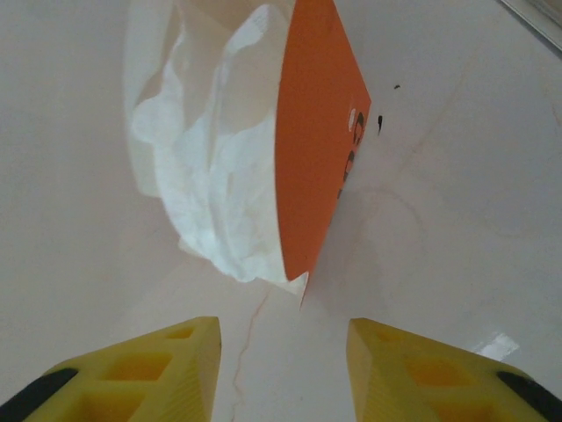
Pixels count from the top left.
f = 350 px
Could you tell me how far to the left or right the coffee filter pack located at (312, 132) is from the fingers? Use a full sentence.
To line the gripper up with the coffee filter pack located at (312, 132), it needs to move 9 millimeters to the right.
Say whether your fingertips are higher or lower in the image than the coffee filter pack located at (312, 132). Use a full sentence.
The fingertips are lower in the image.
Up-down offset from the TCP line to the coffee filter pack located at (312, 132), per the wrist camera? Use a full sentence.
Aligning the fingers with the coffee filter pack located at (312, 132), as seen in the wrist camera, takes a vertical move of 45 millimeters up.
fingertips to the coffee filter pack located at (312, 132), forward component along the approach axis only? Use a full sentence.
Projected onto the approach axis, the distance from the fingertips to the coffee filter pack located at (312, 132) comes to 42 millimeters.
